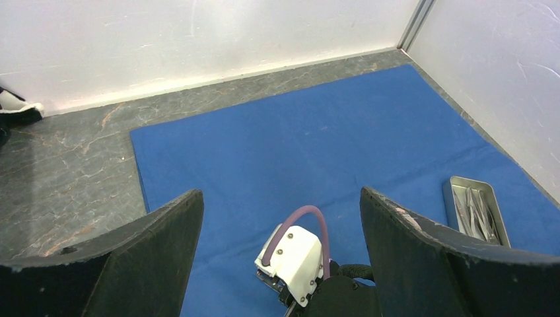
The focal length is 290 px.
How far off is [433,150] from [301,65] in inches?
15.10

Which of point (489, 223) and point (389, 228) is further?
point (489, 223)

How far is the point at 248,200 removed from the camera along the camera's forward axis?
1.662 feet

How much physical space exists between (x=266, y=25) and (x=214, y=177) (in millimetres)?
368

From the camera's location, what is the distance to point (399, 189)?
0.557 metres

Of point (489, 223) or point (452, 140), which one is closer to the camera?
point (489, 223)

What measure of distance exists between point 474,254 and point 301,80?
26.98 inches

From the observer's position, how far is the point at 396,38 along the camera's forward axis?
0.860 metres

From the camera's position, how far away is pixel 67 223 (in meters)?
0.453

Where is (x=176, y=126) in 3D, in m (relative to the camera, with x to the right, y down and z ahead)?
(-0.221, -0.067, 0.583)

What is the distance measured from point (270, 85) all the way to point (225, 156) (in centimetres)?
23.4

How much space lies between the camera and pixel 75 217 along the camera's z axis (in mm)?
460

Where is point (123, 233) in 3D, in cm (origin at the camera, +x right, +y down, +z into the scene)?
(-5.0, 2.3, 8.7)

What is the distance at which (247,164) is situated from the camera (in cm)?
54.9

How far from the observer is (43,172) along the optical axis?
49.8cm

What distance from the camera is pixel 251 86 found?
0.680 meters

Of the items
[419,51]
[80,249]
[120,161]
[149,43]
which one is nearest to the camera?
[80,249]

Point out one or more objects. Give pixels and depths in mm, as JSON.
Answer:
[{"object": "small rectangular steel tray", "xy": [451, 201], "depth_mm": 540}, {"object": "grey marbled table", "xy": [65, 158], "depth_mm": 517}]
